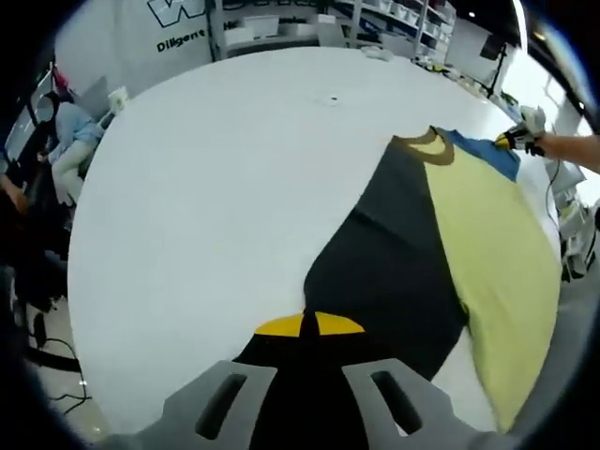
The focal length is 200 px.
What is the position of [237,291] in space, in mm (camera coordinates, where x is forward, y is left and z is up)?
(129, 46, -47)

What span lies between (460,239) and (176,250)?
26.2 cm

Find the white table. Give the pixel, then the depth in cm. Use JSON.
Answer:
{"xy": [205, 187], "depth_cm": 17.5}

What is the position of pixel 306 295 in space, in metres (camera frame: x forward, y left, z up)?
(0.128, -0.001, -0.048)

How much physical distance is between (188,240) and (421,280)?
193 mm

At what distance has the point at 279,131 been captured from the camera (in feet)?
0.735

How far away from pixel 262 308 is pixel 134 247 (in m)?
0.139

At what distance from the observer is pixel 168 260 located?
0.136 meters

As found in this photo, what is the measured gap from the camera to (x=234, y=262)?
0.458 feet

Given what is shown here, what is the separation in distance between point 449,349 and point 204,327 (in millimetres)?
189

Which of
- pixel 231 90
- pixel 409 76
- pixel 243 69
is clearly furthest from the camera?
pixel 409 76

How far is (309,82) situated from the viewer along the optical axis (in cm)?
32.9

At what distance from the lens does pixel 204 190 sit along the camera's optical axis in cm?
17.3

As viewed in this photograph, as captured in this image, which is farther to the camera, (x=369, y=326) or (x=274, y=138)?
(x=274, y=138)

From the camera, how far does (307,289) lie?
0.131m

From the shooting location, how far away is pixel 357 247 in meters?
0.148

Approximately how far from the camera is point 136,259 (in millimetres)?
133

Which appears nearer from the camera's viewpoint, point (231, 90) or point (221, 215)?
point (221, 215)

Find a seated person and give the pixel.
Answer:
(70,159)
